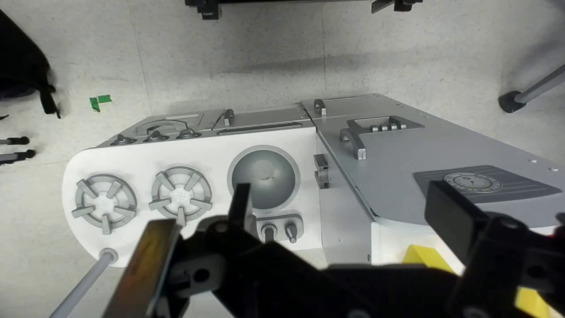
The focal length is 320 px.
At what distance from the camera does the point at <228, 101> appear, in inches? ~45.6 inches
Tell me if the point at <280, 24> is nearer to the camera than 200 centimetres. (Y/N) Y
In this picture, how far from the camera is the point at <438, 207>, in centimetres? ~15.0 centimetres
